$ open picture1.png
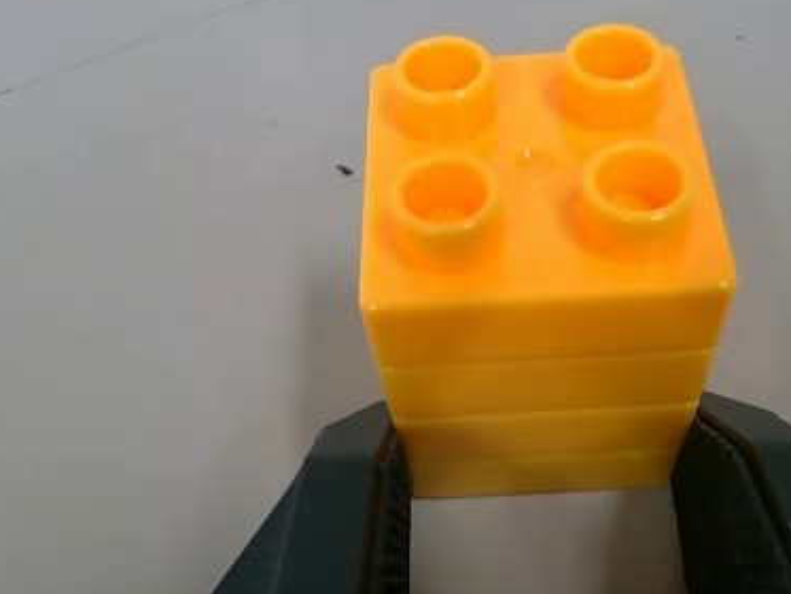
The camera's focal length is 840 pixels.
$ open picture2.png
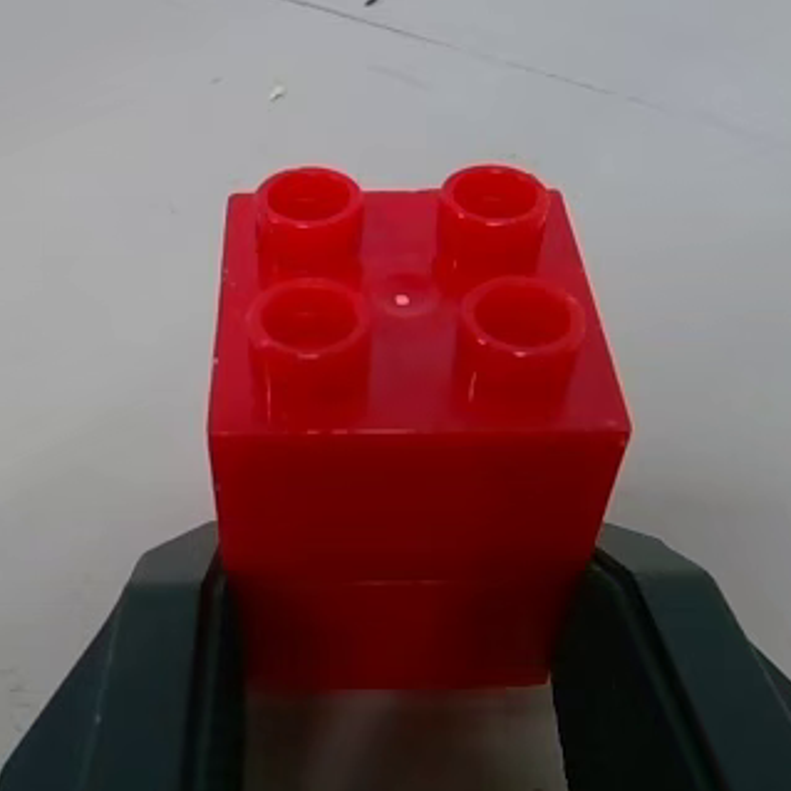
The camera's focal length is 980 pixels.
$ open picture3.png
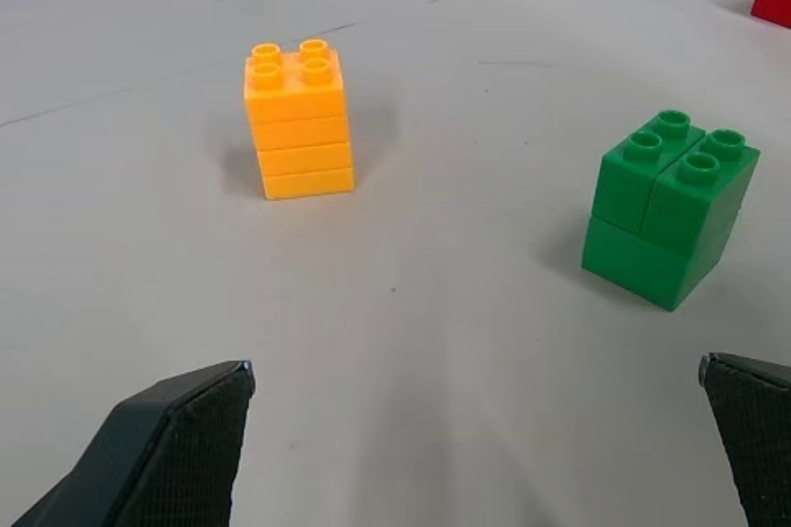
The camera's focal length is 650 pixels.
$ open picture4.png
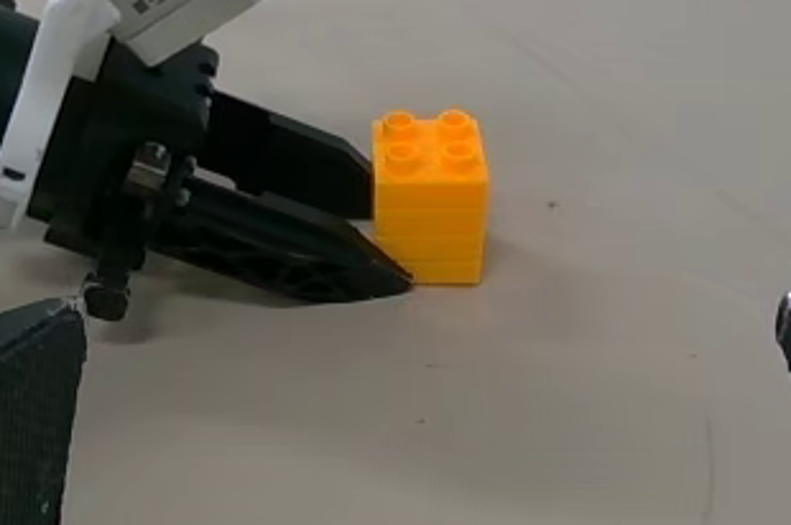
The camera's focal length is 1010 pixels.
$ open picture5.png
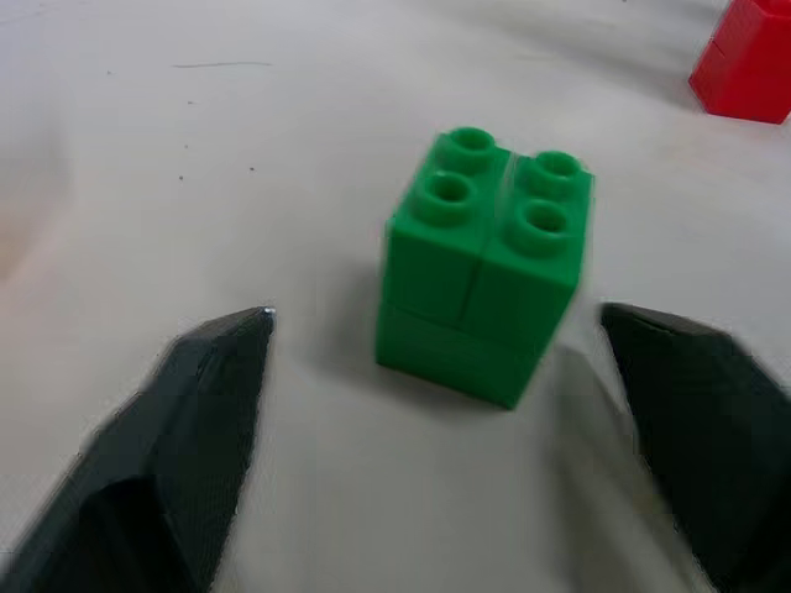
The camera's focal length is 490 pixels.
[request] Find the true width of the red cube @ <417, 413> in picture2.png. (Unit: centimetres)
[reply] Best guess: 3.1 centimetres.
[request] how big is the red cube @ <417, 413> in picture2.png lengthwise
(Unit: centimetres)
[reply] close to 4.7 centimetres
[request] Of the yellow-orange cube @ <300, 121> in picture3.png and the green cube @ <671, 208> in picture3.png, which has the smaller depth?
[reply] Going with the green cube.
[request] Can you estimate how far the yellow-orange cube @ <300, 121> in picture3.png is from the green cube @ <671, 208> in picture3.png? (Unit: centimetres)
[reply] ~12.1 centimetres
